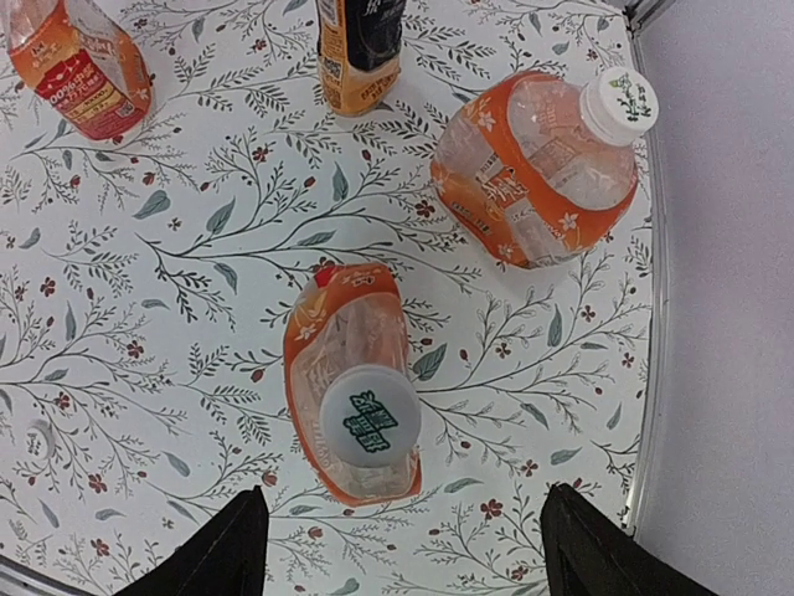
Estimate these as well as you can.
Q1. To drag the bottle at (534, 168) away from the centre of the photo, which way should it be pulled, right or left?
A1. right

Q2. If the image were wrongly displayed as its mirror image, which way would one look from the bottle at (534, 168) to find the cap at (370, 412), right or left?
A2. right

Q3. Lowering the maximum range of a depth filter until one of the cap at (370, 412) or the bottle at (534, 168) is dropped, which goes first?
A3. the bottle

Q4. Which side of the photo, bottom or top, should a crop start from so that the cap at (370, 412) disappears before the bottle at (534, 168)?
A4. bottom

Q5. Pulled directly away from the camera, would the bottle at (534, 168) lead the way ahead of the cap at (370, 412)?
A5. yes

